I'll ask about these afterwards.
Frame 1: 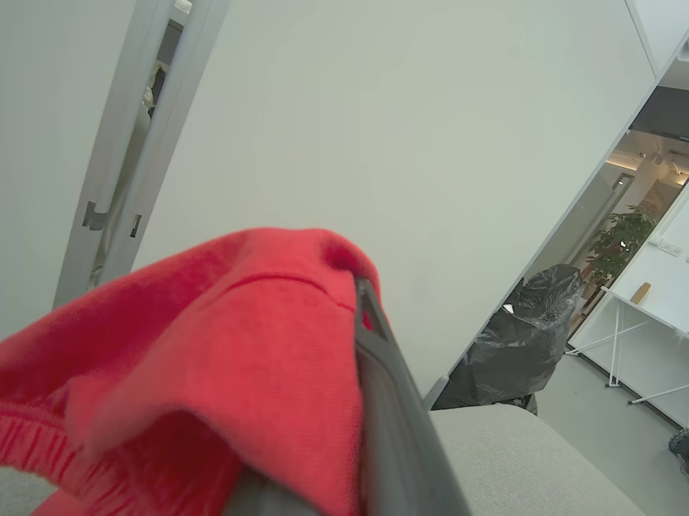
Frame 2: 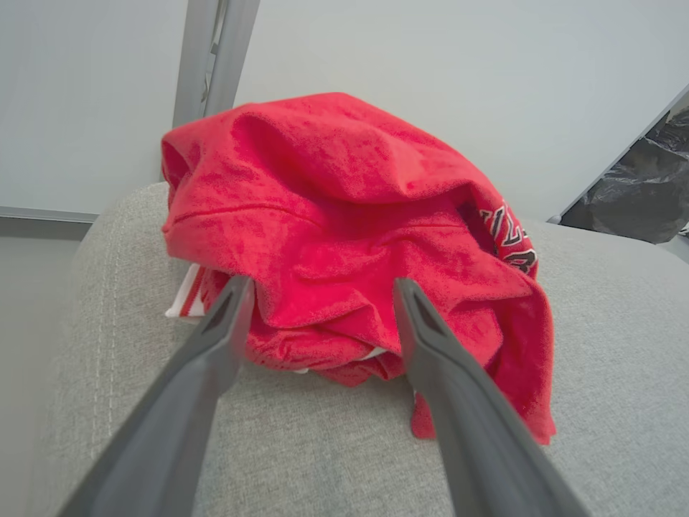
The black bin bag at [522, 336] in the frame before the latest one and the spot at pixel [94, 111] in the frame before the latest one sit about 1135 mm from each other.
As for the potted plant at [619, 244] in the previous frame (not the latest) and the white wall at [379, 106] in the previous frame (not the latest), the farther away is the potted plant.
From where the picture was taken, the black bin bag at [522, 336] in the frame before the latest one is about 1060 mm away.
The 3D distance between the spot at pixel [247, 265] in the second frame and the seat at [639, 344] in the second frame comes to 370 mm.
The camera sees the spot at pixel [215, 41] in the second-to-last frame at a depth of 409 mm.
